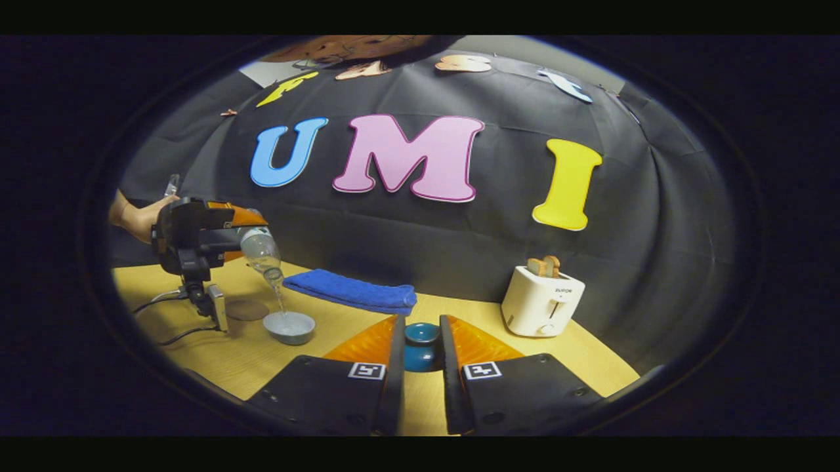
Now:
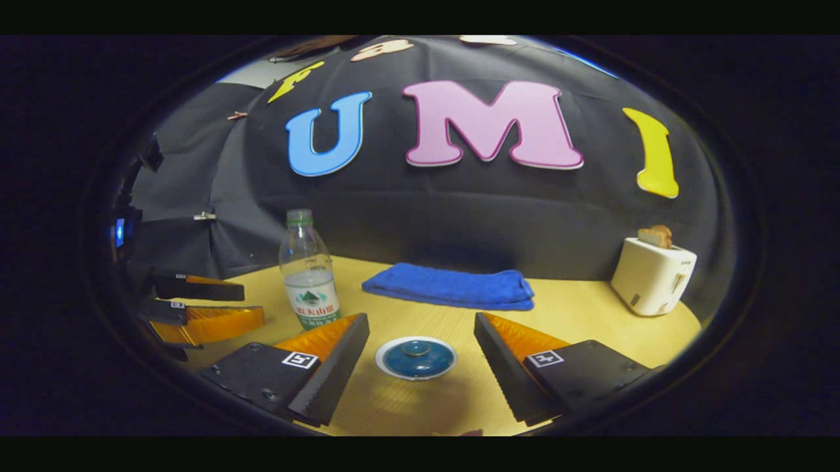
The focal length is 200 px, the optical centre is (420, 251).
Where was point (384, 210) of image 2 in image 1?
[311, 224]
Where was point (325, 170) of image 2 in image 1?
[274, 184]
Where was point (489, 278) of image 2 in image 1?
[382, 289]
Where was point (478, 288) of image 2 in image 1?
[370, 294]
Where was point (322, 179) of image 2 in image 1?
[271, 191]
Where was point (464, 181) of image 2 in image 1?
[372, 207]
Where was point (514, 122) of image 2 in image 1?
[423, 158]
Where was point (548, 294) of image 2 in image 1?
[432, 306]
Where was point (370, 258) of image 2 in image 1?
[297, 262]
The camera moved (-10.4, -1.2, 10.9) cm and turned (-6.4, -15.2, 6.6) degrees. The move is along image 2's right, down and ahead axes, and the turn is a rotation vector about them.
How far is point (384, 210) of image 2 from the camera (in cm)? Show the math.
Match in image 1: (311, 224)
Lens distortion: too large to triangulate
Depth ~ 47.0 cm
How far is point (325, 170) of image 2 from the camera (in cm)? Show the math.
Match in image 1: (274, 184)
Lens distortion: too large to triangulate
Depth ~ 46.3 cm
